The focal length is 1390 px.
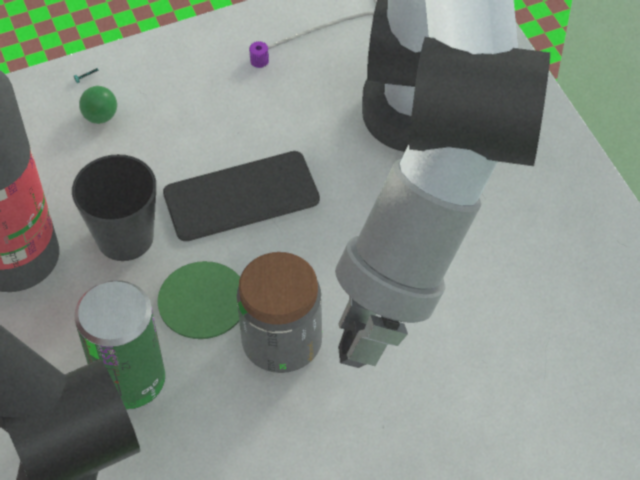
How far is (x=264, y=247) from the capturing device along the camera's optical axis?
136.5 cm

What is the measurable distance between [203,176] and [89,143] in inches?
5.21

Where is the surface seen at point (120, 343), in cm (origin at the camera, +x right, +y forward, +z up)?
(-16.8, 116.6, -8.7)

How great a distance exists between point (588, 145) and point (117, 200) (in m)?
0.486

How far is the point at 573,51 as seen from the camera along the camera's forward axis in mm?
1862

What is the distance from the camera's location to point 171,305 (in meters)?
1.322

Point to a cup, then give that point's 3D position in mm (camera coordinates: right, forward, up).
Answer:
(117, 198), at (-200, 1366, 41)

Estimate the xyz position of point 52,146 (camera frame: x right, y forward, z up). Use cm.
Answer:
(-27.8, 144.1, 9.7)

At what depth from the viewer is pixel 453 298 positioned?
1328 millimetres

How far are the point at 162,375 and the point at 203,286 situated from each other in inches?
4.41

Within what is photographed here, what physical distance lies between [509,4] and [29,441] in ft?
1.530

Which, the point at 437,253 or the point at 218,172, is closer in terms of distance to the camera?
the point at 437,253

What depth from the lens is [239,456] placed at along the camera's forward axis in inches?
48.63

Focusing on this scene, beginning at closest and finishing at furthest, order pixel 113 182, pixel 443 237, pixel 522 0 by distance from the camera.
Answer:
pixel 443 237
pixel 113 182
pixel 522 0

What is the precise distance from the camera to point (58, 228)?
1.381 meters

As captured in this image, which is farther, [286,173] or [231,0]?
[231,0]

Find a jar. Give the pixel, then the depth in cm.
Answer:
(280, 312), 120.4 cm

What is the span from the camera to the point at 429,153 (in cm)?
101.4

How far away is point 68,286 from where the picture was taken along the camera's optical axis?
1341mm
